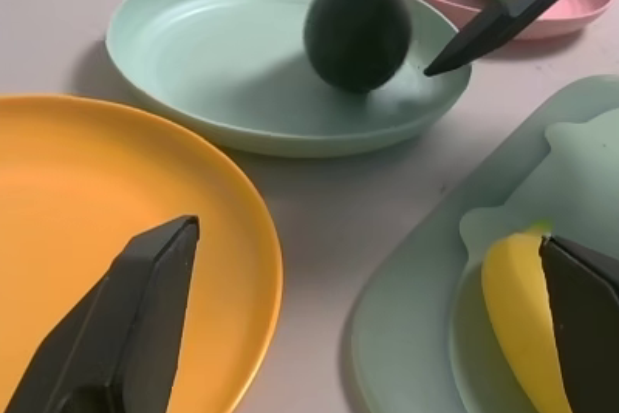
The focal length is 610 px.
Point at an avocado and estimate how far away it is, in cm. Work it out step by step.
Location: (359, 28)
Opposite edges: (304, 37), (410, 37)
Apparent size = 410 - 304 = 106 px
Physical size ≈ 5.4 cm
Depth = focal length × physical size / apparent size = 610 × 5.4 / 106 = 31.1 cm
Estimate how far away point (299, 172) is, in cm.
28.5
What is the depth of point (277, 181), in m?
0.28
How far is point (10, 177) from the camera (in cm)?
25.7
